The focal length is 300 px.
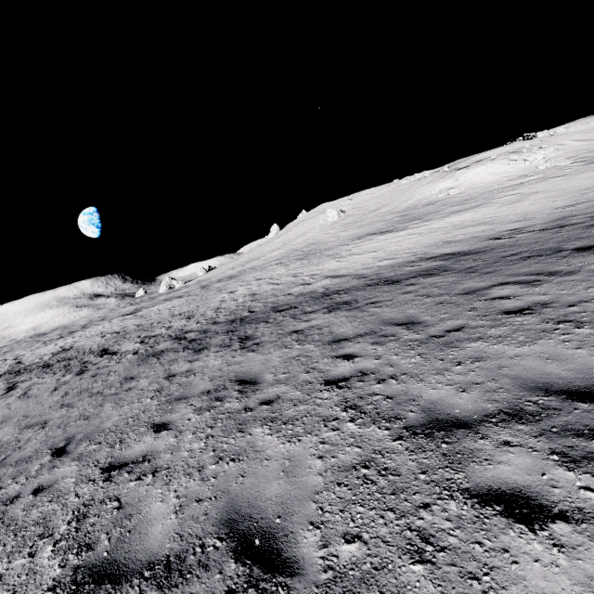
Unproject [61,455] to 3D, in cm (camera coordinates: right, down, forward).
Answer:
(-486, 327, 614)

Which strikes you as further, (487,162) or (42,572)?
(487,162)

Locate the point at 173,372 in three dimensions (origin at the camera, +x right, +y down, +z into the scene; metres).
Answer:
(-3.92, 2.40, 9.41)

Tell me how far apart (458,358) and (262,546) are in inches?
160

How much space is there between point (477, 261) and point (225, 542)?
12.1 meters

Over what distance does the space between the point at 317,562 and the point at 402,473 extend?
1.21 metres

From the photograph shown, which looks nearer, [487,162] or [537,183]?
[537,183]

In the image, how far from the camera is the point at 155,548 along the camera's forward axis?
324 centimetres

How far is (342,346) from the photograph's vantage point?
724cm

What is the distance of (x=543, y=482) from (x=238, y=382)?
223 inches

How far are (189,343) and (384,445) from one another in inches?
420

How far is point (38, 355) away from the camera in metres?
26.9

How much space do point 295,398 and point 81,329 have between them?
47.6 metres

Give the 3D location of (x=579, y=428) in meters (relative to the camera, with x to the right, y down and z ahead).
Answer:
(2.96, 1.37, 3.11)

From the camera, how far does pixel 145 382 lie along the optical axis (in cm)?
925

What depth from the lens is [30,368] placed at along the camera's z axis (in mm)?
20688

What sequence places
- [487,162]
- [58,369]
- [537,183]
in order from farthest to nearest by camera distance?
[487,162] → [537,183] → [58,369]

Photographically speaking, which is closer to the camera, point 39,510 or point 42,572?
point 42,572

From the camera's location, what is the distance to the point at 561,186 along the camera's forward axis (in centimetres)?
2245

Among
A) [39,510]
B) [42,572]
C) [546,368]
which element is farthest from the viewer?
[39,510]

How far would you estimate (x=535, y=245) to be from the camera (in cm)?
1115

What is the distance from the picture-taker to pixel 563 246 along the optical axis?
9.86 metres

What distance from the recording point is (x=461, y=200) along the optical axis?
30.3 metres
